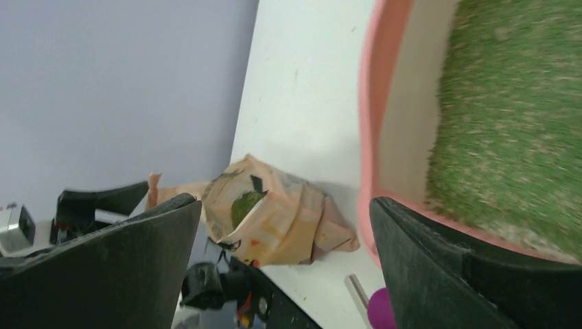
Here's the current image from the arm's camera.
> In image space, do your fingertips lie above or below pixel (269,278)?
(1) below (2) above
(2)
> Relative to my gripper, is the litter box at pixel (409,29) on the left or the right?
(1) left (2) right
(2)
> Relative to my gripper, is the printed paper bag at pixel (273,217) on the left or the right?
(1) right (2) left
(2)
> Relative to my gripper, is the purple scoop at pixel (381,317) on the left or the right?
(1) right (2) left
(1)
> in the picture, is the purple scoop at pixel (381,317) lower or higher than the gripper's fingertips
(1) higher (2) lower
(2)
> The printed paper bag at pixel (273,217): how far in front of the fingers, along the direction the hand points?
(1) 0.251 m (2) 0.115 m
(2)
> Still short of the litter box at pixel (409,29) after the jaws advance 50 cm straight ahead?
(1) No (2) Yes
(1)
